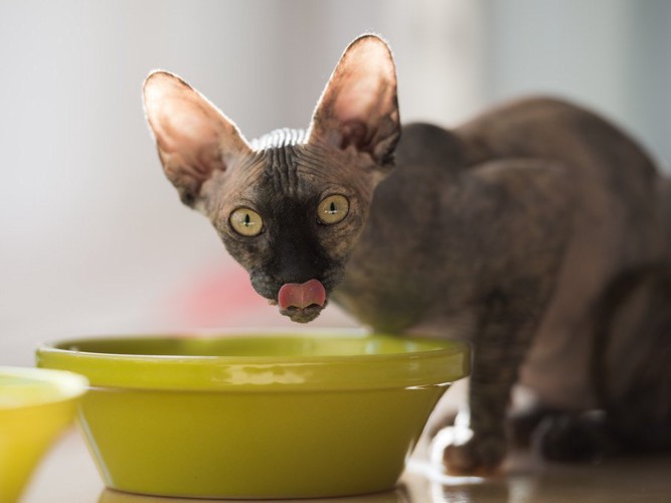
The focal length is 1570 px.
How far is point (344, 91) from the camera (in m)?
0.71
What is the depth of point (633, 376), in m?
0.84
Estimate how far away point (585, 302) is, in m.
0.87
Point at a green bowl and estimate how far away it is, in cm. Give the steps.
Pixel: (258, 410)
Edges: (79, 413), (466, 371)
Span in the image = sqrt((466 - 79)**2 + (413 - 371)**2) = 389 px
Real span ~ 16.3 cm
Depth = focal length * real span / span in the image = 1570 * 16.3 / 389 = 65.8 cm
